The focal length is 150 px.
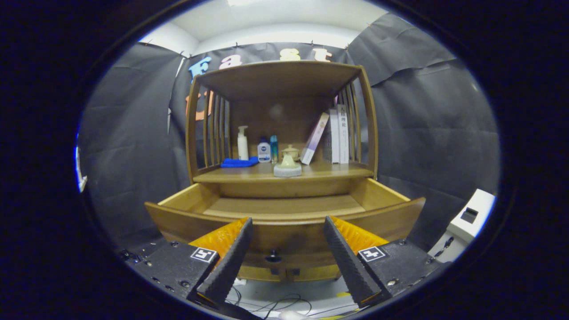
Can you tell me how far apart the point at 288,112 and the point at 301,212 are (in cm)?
55.1

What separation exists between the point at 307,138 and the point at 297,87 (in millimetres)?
295

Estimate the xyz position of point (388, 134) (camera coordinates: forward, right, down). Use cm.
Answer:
(85.5, 72.7, -26.0)

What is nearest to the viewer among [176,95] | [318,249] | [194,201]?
[318,249]

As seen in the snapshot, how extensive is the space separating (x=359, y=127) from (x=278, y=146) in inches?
15.91

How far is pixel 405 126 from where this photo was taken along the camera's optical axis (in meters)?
0.697

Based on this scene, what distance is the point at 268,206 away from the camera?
419 mm

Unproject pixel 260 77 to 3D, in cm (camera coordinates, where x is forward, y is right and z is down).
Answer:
(42.9, -10.3, -36.9)

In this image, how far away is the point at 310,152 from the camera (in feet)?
1.842

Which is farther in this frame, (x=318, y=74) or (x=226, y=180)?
(x=318, y=74)

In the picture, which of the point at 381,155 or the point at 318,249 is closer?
the point at 318,249

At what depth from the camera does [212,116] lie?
0.490 meters

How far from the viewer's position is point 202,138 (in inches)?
39.57

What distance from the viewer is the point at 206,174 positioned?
0.419m

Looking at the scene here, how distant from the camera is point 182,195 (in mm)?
276

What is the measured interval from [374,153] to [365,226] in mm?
291

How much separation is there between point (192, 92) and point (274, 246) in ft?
1.678

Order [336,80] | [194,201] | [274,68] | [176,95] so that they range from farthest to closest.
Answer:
[176,95], [336,80], [274,68], [194,201]

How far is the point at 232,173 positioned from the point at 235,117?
16.05 inches

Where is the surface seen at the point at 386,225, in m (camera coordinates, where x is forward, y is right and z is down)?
(0.152, 0.135, 0.094)

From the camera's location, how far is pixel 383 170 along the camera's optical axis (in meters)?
0.935

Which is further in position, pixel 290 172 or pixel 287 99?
pixel 287 99

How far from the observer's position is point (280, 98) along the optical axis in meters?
0.677
